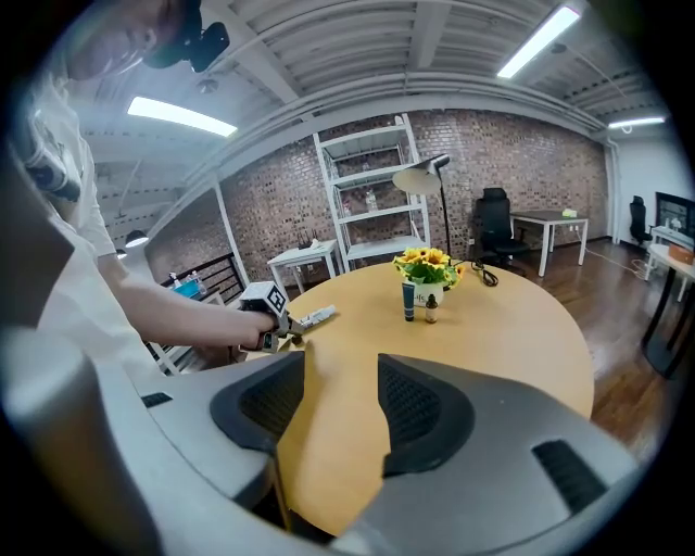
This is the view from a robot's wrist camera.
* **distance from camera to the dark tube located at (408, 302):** 41.3 centimetres
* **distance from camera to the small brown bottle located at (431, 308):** 38.3 centimetres
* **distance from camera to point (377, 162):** 202.5 centimetres
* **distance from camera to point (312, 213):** 247.4 centimetres
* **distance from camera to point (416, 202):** 166.2 centimetres
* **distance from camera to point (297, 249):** 238.3 centimetres
